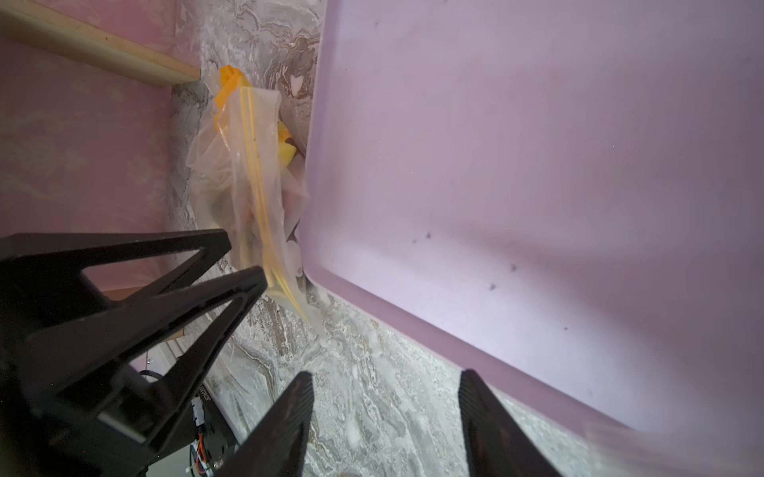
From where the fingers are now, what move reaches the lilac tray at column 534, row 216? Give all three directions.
Right 7.4 centimeters, up 3.6 centimeters and forward 6.0 centimeters.

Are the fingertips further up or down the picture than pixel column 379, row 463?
Up.

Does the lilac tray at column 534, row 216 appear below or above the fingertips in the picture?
Above.

